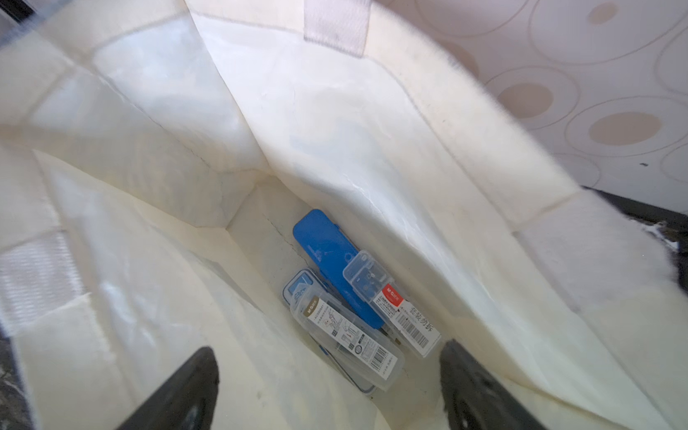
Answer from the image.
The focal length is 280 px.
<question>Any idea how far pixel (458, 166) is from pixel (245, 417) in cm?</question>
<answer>16.7 cm</answer>
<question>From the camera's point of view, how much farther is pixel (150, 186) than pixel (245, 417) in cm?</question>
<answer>9.5 cm</answer>
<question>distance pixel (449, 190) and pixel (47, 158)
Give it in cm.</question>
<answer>23.2 cm</answer>
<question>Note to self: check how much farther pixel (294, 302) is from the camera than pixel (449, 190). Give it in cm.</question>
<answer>19.9 cm</answer>
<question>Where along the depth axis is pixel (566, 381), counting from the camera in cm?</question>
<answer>15.7 cm</answer>
